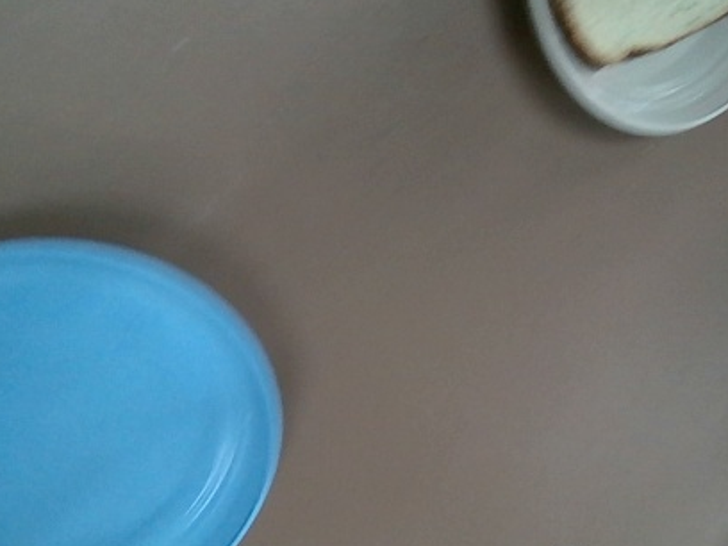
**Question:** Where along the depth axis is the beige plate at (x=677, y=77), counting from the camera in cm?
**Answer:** 39.3 centimeters from the camera.

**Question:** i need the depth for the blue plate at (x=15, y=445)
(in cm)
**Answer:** That's 30.8 centimeters.

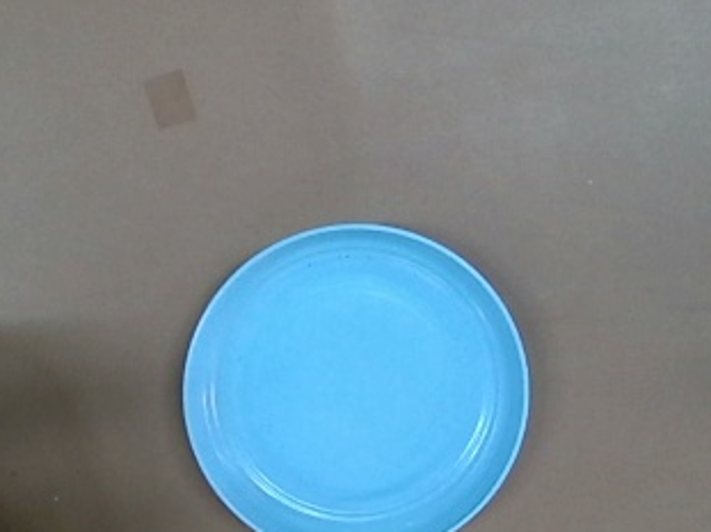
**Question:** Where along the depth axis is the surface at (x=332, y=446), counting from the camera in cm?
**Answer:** 52.3 centimeters from the camera.

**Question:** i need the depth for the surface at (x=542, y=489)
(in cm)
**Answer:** That's 54.1 centimeters.

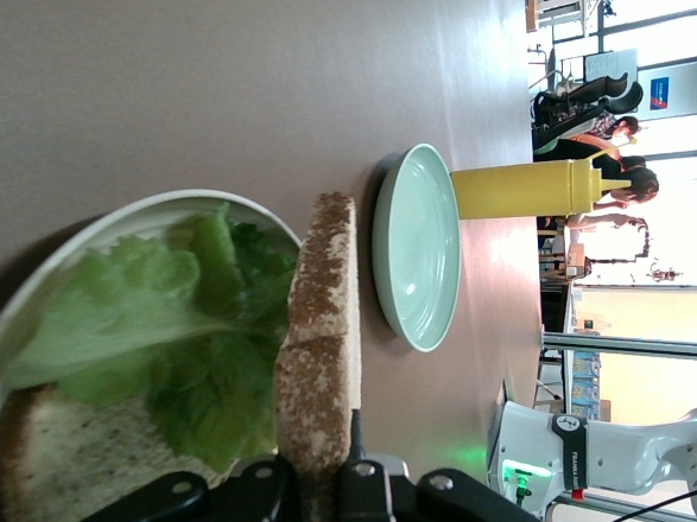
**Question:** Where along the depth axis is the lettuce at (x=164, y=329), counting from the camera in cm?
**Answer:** 18.4 centimeters from the camera.

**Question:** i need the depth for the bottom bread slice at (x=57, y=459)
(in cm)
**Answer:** That's 15.5 centimeters.

